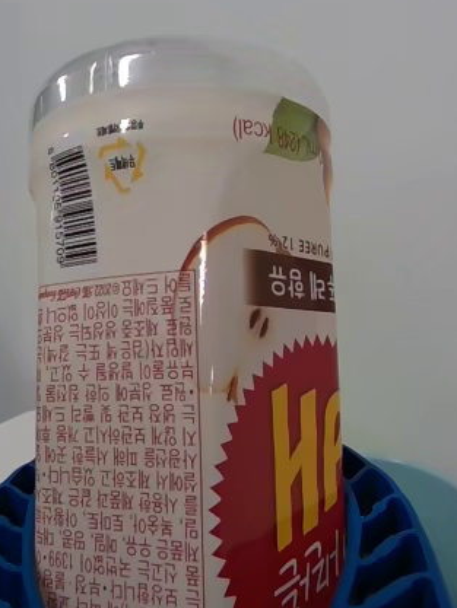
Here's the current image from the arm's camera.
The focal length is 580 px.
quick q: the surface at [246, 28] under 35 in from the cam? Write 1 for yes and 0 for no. 1
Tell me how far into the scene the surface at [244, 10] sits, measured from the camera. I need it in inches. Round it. 19
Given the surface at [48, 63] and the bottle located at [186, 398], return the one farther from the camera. surface at [48, 63]
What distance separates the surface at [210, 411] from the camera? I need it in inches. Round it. 4
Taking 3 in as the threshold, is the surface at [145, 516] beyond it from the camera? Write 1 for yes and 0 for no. 1
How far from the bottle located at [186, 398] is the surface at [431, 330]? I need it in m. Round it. 0.39
